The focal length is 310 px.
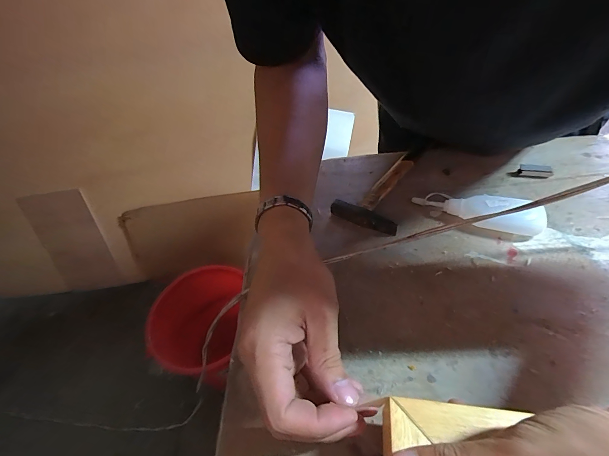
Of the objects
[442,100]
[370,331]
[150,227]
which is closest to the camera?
[370,331]

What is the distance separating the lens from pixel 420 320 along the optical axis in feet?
0.851

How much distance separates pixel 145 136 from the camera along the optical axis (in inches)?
40.19

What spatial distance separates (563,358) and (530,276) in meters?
0.074

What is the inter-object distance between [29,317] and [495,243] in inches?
56.92

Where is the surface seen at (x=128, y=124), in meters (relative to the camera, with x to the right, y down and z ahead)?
(-0.527, -0.309, 0.914)

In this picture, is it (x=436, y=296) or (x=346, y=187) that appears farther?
(x=346, y=187)

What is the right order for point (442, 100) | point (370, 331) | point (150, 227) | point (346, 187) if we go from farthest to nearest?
point (150, 227) > point (346, 187) > point (442, 100) > point (370, 331)

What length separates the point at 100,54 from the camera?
0.604 m

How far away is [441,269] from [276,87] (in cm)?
24.9

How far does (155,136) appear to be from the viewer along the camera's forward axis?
3.505ft

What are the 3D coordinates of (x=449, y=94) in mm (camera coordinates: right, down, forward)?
(133, -122, 280)

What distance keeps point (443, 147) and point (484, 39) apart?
0.192 m

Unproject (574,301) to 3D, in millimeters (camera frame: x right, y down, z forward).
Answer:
(224, 61, 254)

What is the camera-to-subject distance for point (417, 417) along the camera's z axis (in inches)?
6.54

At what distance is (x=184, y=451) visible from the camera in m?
0.899

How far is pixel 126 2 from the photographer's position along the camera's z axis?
734 millimetres

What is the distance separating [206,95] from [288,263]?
106.6 centimetres

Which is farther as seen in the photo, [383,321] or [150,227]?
[150,227]

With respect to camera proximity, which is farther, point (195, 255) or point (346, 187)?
point (195, 255)

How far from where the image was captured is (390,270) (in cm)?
29.6

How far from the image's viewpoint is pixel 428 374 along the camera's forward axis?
0.227m

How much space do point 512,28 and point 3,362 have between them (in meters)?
1.549
